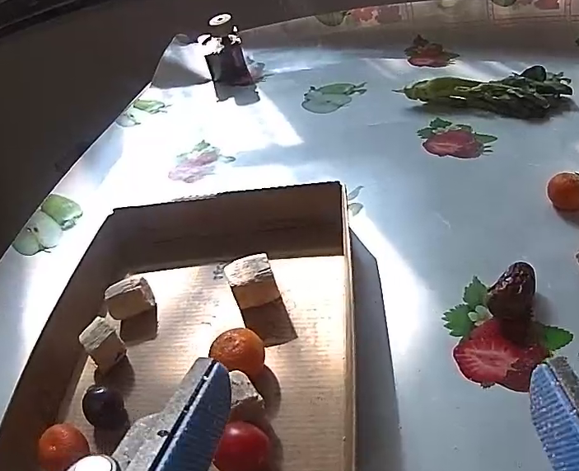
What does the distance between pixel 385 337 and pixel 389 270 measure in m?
0.062

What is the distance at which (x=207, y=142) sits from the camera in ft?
1.880

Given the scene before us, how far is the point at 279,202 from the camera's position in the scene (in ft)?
1.287

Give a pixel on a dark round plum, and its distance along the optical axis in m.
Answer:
(102, 404), 0.279 m

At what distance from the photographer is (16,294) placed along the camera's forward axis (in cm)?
39.4

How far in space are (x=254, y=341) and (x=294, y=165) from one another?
0.239 meters

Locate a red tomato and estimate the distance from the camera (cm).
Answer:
(242,449), 23.1 cm

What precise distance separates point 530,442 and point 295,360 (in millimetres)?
145

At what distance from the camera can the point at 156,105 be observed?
686 millimetres

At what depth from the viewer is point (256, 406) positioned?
262mm

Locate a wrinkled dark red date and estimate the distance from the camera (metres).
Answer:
[512,290], 0.279 metres

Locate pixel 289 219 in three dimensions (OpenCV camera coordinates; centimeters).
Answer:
(0.0, -1.2, 39.7)

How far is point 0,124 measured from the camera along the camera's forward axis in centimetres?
161.1

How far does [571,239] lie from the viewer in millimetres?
333

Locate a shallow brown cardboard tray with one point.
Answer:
[343, 400]

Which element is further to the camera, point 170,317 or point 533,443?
point 170,317

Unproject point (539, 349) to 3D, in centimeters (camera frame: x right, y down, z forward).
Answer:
(14.6, 6.9, 26.9)

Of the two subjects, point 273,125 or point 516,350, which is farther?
point 273,125

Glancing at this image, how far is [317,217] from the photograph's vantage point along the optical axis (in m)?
0.392

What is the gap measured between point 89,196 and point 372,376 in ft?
1.208

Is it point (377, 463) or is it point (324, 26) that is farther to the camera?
point (324, 26)
